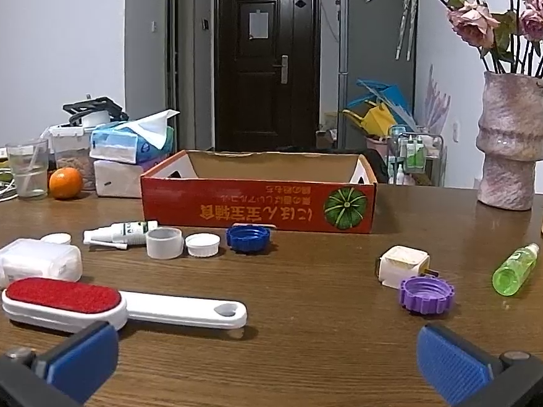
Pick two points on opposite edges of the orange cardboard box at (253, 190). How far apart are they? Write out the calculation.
Physical size: about 32.0 cm
Edges: (141, 188), (375, 193)
Apparent size = sqrt((375 - 141)^2 + (193 - 188)^2) = 234 px
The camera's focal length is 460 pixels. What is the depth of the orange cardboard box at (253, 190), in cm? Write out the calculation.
Depth = focal length * physical size / apparent size = 460 * 32.0 / 234 = 62.9 cm
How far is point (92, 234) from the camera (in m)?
0.55
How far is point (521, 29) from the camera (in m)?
0.61
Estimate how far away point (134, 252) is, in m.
0.55
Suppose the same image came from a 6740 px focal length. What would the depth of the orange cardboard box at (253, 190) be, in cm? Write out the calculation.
Depth = focal length * physical size / apparent size = 6740 * 32.0 / 234 = 921.7 cm
